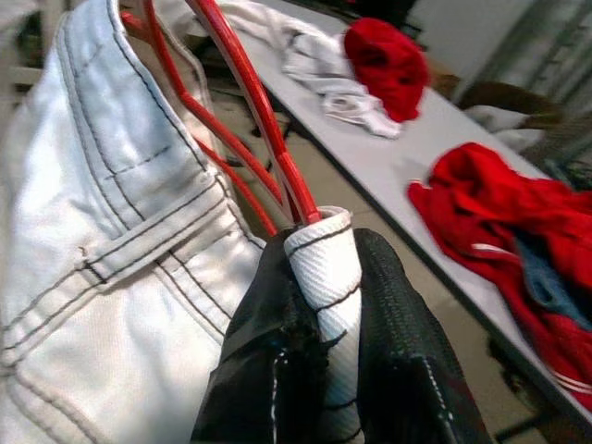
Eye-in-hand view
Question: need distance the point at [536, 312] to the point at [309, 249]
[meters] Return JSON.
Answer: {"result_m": 0.442}

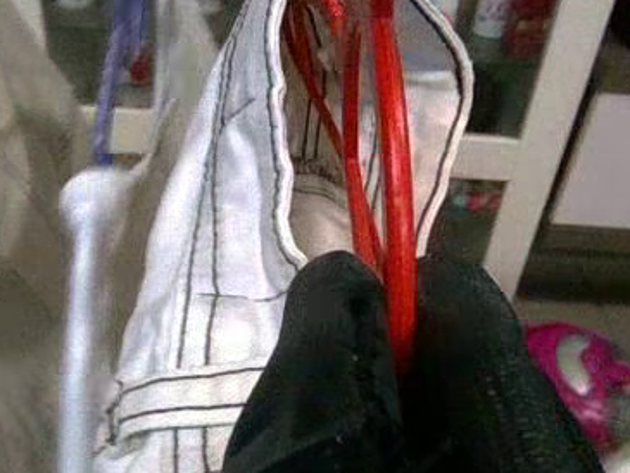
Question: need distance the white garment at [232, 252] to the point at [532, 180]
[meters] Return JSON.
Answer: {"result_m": 0.872}

